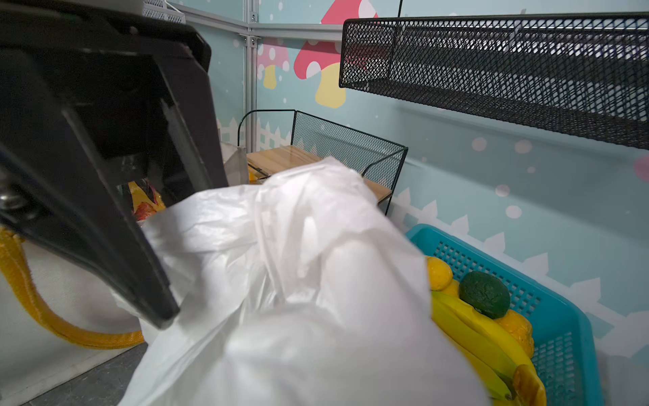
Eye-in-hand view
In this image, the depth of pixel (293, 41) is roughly 651 mm.
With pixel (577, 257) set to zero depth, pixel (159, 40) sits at -248 mm.
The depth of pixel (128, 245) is 67 mm.
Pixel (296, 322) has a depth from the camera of 76 mm.
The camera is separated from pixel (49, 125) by 61 mm.
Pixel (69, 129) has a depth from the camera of 62 mm.
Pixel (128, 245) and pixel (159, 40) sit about 79 mm from each other.
